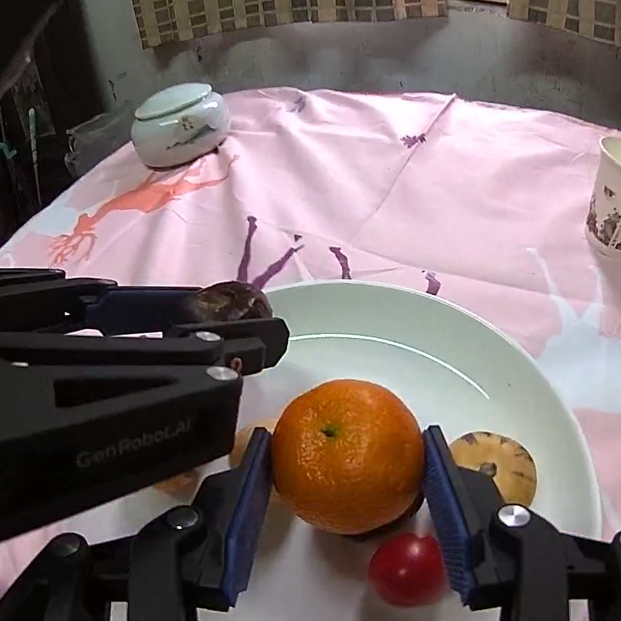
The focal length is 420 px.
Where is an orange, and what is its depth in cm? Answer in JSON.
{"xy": [347, 454], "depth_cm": 10.1}
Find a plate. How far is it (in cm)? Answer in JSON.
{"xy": [552, 405], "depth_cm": 18.0}
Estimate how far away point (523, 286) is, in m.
0.273
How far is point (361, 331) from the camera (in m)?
0.238
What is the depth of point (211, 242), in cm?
34.6
